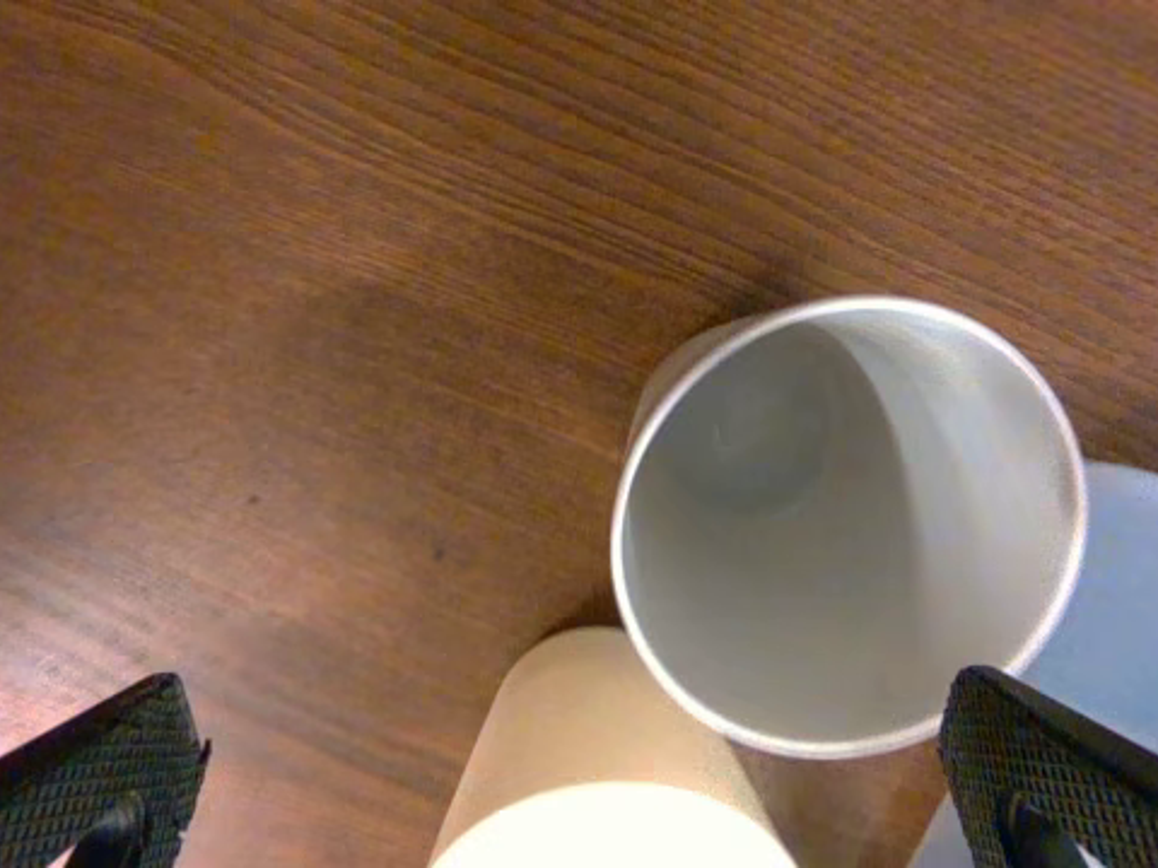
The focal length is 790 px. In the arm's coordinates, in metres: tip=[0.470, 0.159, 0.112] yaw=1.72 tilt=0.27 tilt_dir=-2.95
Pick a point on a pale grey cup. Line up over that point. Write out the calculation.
Pale grey cup: pixel (847, 543)
Going straight down, the gripper lands at: (581, 476)
Gap right in the picture ≈ 0.064 m
Gap up in the picture ≈ -0.008 m
Picture right, in the arm's axes = (cos(yaw), sin(yaw)) = (cos(1.72), sin(1.72)) = (-0.149, 0.989)
Picture up, in the arm's axes = (-sin(yaw), cos(yaw)) = (-0.989, -0.149)
Move = gap right × picture right + gap up × picture up = 0.064 × (-0.149, 0.989) + (-0.008) × (-0.989, -0.149) = (-0.002, 0.064) m
Target = tip + move = (0.470, 0.159) + (-0.002, 0.064) = (0.468, 0.223) m
Length of the move = √((-0.002)² + 0.064²) = 0.064 m
Lined up before the move (within 0.02 m)? 0.064 ≥ 0.02, so no
